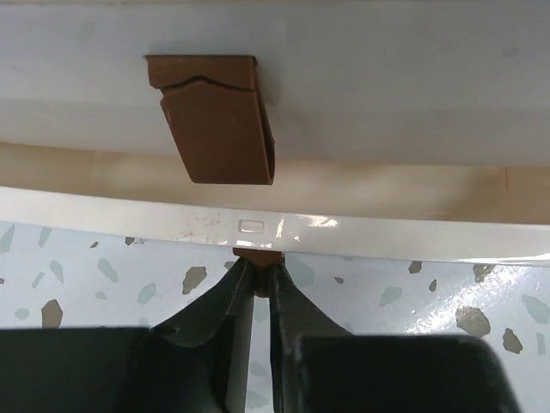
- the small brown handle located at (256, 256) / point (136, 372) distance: 3.7 inches
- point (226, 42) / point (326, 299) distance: 5.9 inches
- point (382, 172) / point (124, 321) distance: 6.7 inches
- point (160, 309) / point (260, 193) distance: 3.5 inches
